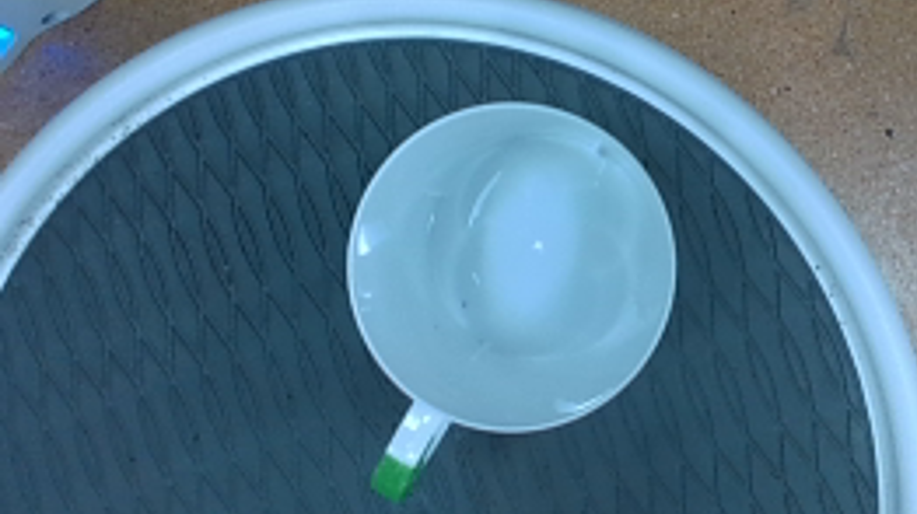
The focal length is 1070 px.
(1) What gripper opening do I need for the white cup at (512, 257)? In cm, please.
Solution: It measures about 7.1 centimeters.
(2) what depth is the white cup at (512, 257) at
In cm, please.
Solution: Close to 30.4 centimeters.
